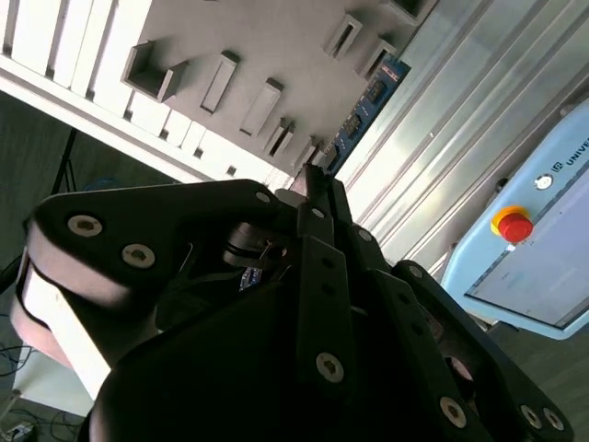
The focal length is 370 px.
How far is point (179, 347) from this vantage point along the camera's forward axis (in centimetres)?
6.4

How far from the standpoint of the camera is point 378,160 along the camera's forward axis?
38.9cm

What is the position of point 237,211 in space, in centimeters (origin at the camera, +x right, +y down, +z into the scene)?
(-1.6, -0.2, 10.5)

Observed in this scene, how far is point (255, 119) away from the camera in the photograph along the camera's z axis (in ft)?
1.165

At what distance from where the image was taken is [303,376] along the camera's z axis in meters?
0.062

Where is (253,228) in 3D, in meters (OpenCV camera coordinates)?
(-0.012, 0.003, 0.110)

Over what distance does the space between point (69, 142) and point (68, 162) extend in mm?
68

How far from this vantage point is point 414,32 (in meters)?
0.326

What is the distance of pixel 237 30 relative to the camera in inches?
12.66

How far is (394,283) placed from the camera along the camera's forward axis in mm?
103

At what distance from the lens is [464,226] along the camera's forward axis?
16.80 inches

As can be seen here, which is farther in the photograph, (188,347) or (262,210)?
(262,210)

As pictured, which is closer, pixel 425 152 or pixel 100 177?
pixel 425 152

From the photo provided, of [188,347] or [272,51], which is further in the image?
[272,51]

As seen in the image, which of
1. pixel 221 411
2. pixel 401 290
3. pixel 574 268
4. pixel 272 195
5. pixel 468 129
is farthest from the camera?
pixel 574 268

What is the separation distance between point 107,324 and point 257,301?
0.031 meters

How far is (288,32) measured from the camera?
1.055ft

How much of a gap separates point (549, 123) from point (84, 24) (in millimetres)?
456

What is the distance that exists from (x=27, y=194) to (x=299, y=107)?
145.2cm

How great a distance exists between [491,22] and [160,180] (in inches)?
47.03

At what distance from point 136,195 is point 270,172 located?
0.314m

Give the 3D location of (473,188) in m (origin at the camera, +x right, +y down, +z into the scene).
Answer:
(0.199, -0.033, 0.401)

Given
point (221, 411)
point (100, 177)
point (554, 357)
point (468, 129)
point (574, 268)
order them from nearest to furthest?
point (221, 411), point (468, 129), point (574, 268), point (100, 177), point (554, 357)
